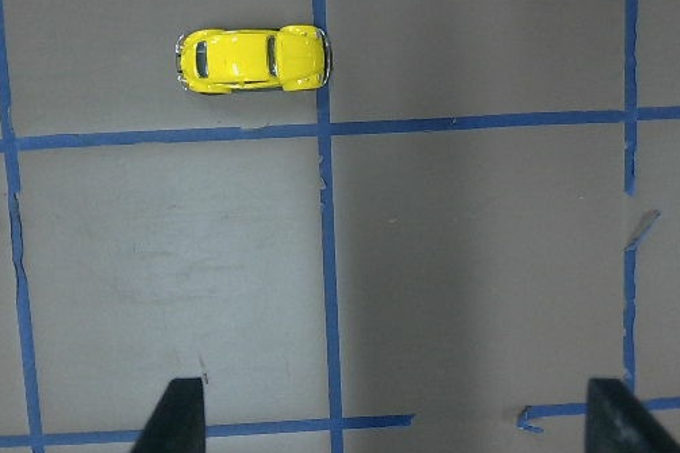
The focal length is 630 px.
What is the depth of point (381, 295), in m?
0.498
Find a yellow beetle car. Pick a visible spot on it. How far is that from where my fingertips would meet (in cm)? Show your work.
Where the fingertips would meet: at (390, 393), depth ≈ 16.0 cm
Yellow beetle car: at (219, 61), depth ≈ 44.1 cm
Forward = object depth - fingertip depth = 44.1 - 16.0 = 28.1 cm
Right of the fingertips ≈ -9.8 cm
Down from the fingertips ≈ -13.3 cm
Total distance = √(forward² + right² + down²) = √(28.1² + (-9.8)² + (-13.3)²) = 32.6 cm
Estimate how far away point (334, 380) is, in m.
0.503
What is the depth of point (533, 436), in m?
0.514
